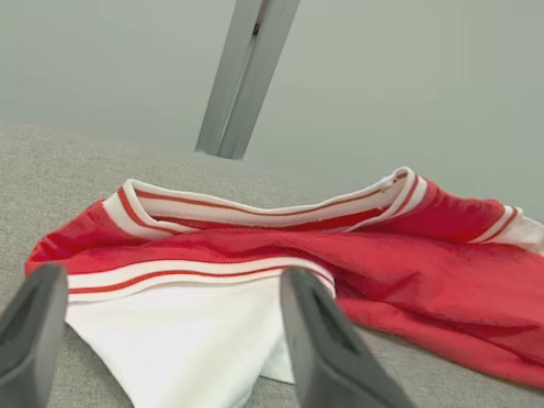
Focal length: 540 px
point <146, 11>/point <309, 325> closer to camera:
point <309, 325>
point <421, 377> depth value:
29 cm
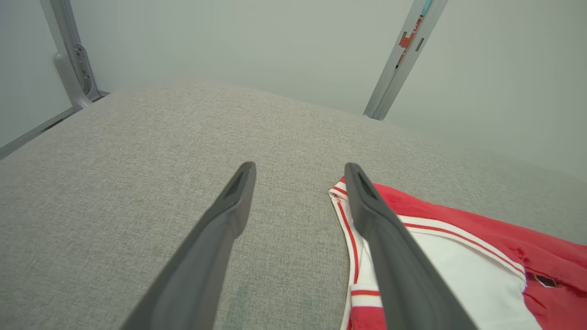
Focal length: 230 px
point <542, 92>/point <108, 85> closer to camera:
point <542, 92>
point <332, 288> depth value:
18 cm
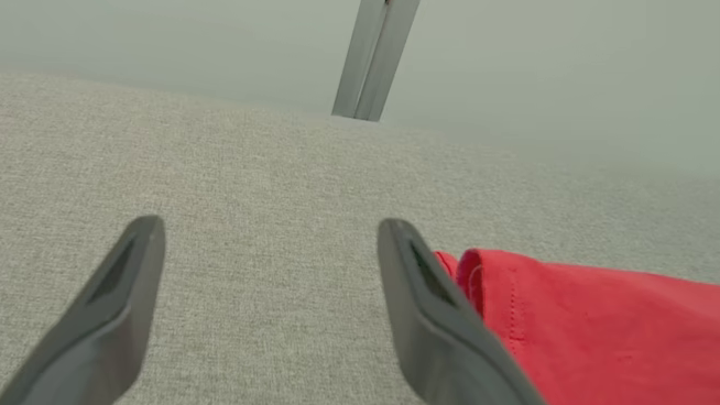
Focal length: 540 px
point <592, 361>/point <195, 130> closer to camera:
point <592, 361>
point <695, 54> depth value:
86 cm
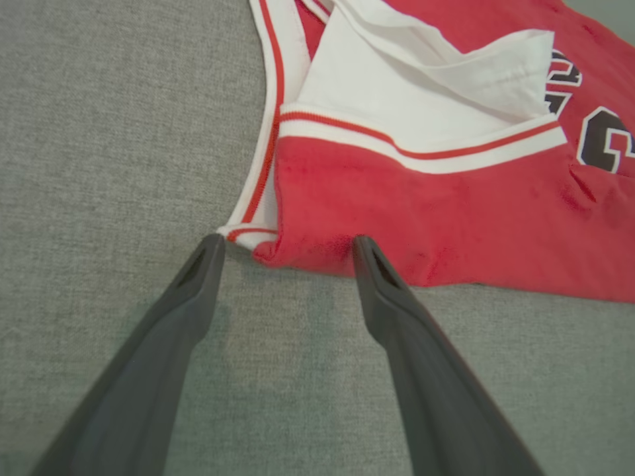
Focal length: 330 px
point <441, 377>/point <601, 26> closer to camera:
point <441, 377>
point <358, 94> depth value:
15 cm
